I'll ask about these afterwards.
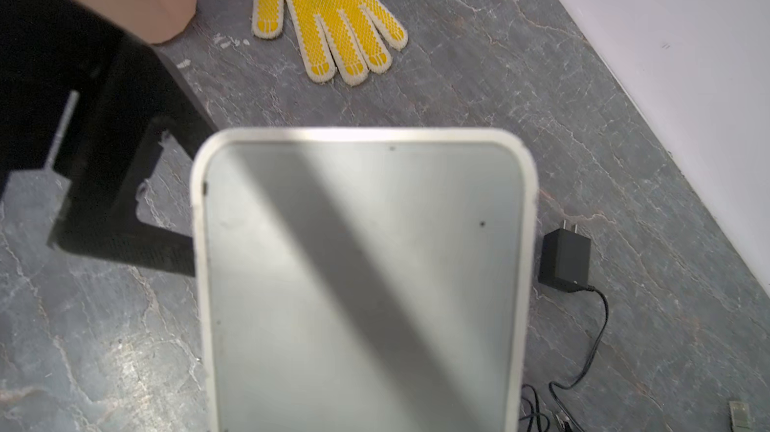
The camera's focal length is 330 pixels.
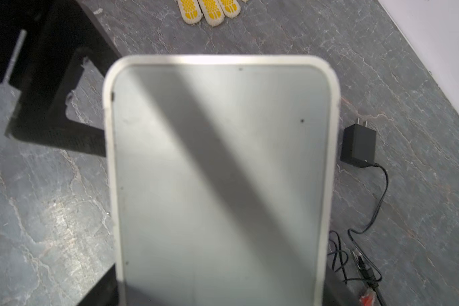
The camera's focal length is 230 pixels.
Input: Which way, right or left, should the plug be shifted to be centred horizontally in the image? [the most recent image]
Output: left
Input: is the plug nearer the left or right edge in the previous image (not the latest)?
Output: right
